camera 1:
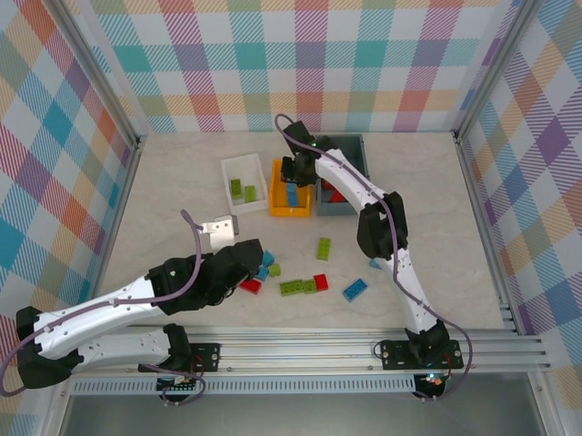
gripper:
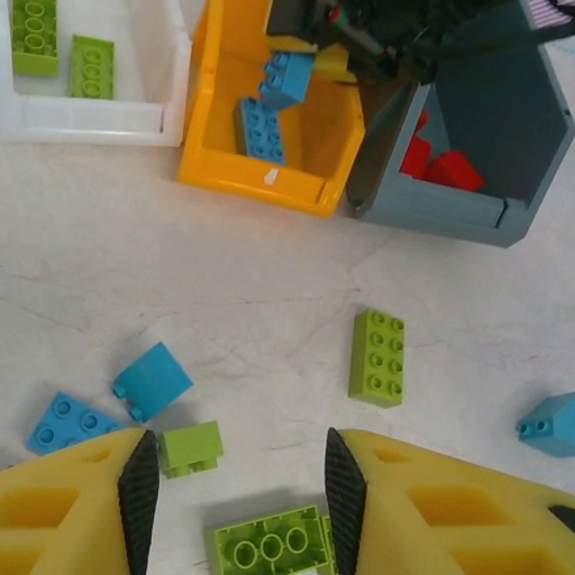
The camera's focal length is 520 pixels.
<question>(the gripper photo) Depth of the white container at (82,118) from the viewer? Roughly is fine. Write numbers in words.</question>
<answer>thirty-four centimetres</answer>
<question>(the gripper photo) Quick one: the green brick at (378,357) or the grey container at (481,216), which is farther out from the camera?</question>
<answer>the grey container</answer>
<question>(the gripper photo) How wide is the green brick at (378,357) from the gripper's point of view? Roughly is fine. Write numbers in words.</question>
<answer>four centimetres</answer>
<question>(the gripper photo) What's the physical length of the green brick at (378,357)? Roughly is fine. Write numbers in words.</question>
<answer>seven centimetres</answer>
